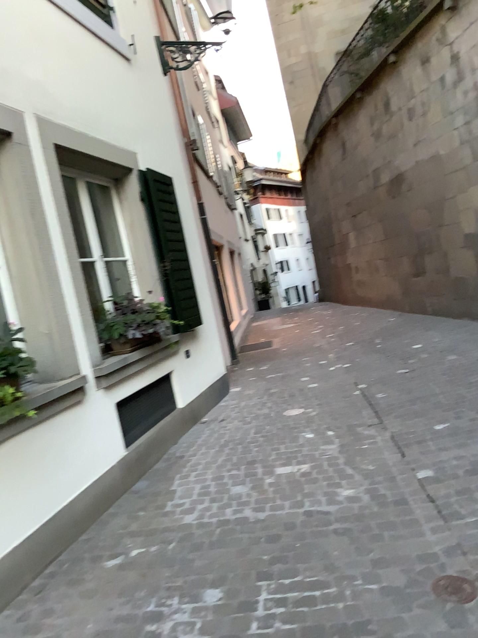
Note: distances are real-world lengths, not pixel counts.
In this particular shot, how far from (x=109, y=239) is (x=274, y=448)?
2194 millimetres

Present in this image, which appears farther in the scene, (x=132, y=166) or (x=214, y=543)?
(x=132, y=166)

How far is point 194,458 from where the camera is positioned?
406 cm

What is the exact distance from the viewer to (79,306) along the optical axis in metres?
3.77

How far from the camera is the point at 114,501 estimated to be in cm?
349

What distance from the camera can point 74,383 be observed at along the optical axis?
334 cm

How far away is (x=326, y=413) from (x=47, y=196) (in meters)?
2.89

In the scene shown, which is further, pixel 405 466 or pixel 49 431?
pixel 405 466

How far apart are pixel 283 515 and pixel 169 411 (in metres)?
2.04

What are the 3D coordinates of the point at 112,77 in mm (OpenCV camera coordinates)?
(-1157, -2159, 4883)

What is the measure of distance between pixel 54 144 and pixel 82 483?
228 centimetres

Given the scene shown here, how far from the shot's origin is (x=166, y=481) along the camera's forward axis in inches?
145

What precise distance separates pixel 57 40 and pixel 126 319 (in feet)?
6.99

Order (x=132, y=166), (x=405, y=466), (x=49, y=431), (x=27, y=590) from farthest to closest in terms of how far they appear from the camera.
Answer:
(x=132, y=166)
(x=405, y=466)
(x=49, y=431)
(x=27, y=590)

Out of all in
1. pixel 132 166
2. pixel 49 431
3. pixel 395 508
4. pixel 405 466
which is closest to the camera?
pixel 395 508

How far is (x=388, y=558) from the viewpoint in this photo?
7.83ft

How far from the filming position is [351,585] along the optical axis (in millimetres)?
2234

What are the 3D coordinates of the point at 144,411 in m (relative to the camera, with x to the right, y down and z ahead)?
(-0.77, 0.81, 4.36)

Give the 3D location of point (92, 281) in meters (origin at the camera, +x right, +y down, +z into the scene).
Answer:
(-1.15, -0.24, 4.20)

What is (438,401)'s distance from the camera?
14.4ft

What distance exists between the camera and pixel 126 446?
3.93 meters

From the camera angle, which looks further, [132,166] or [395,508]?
[132,166]

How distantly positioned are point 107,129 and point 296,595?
3.82 m
